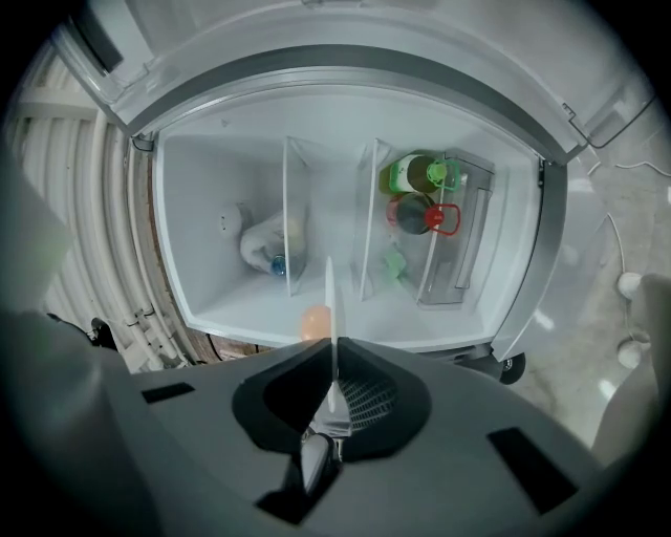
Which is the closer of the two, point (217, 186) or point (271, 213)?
point (217, 186)
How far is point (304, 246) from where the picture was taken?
61.9 cm
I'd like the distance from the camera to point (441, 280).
36.8 cm
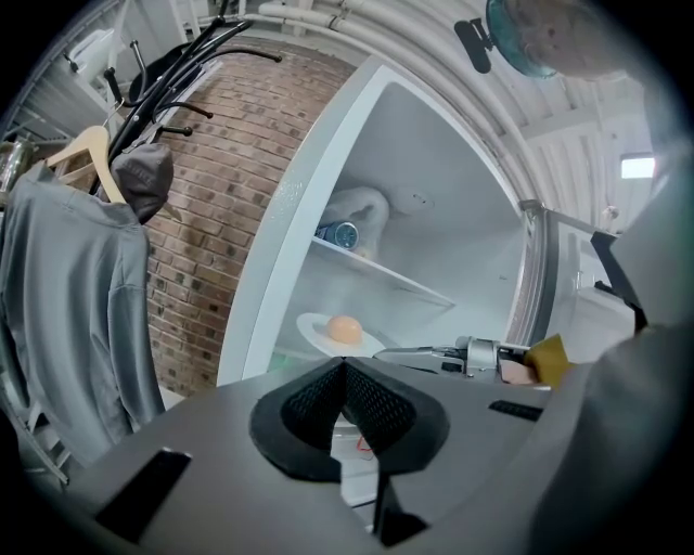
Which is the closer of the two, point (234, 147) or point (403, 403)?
point (403, 403)
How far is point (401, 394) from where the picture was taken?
6.2 cm
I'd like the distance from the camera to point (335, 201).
36.1 cm
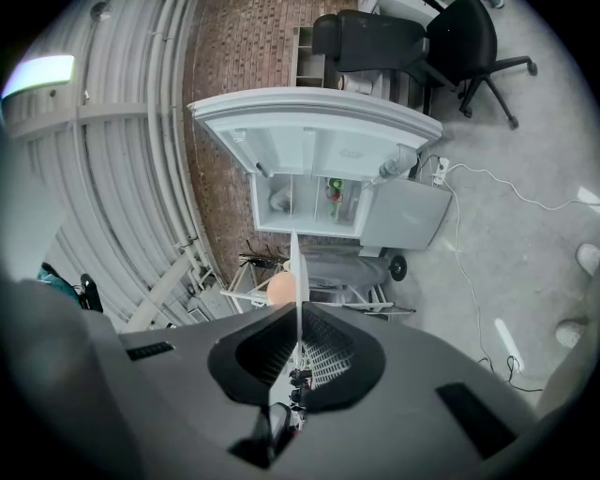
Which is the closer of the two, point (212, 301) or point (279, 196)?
point (279, 196)
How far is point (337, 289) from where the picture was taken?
135.8 cm
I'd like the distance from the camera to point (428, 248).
100.3 cm
